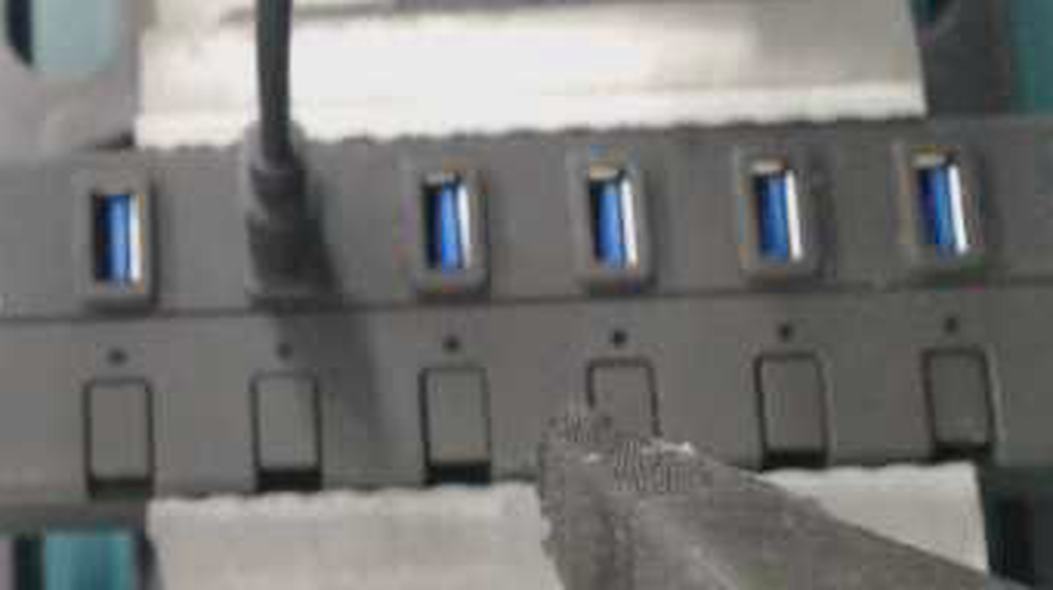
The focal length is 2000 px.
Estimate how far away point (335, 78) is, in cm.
25.9
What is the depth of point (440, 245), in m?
0.253
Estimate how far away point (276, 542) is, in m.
0.244
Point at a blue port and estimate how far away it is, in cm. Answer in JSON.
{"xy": [776, 186], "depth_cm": 25.4}
